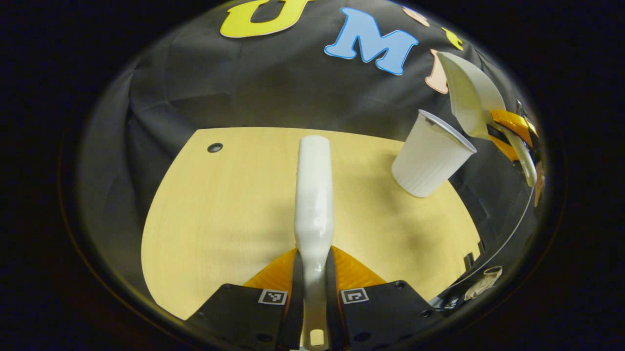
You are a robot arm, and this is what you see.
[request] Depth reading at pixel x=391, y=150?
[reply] 25 inches
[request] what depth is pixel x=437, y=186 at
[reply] 15 inches
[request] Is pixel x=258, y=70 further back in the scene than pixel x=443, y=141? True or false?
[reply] True
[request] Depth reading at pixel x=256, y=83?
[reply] 17 inches
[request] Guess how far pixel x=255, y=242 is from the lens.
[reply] 11 inches
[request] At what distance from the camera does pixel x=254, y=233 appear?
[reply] 11 inches
